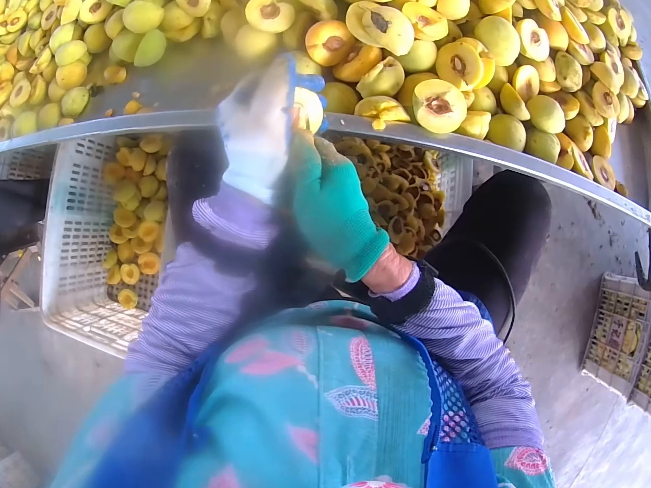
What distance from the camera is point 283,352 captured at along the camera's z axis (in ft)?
0.759

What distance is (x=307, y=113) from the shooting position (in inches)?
10.49

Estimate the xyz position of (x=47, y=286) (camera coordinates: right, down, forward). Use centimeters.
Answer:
(-63.2, 8.4, 52.6)

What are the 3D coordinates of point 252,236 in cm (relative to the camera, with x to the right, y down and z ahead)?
(-6.0, -0.7, 26.0)

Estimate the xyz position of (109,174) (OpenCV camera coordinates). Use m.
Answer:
(-0.537, -0.191, 0.668)

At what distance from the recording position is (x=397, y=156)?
0.620 m

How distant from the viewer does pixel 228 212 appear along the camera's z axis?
0.829 ft

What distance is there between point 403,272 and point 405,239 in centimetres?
32.3

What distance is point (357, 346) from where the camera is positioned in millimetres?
249

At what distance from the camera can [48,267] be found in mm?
529

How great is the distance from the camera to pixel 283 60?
0.222m

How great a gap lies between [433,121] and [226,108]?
21.1 cm

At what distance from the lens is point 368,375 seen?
228 millimetres

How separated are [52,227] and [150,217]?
257mm

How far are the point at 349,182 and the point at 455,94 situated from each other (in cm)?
16.7

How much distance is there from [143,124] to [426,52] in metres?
0.374

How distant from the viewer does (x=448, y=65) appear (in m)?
0.317
